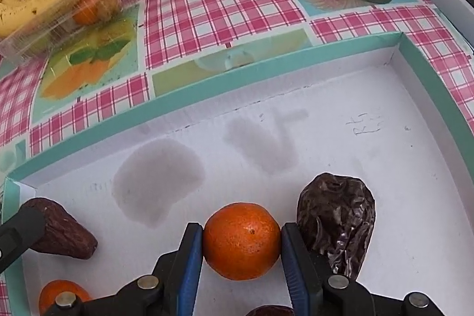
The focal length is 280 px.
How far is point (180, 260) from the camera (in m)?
0.092
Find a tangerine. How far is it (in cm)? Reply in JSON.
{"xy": [241, 237], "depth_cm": 11.0}
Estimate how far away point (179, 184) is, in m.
0.155
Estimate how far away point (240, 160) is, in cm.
15.5
